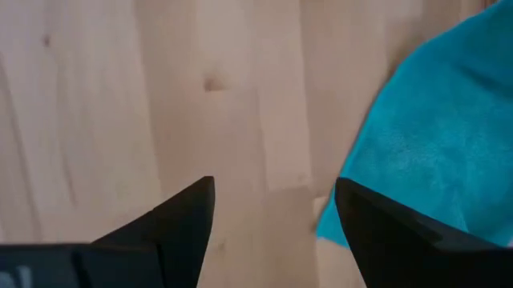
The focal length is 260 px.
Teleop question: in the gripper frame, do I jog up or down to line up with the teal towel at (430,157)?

It's down in the gripper's frame.

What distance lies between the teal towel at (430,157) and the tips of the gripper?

Around 10.1in, I'd say.

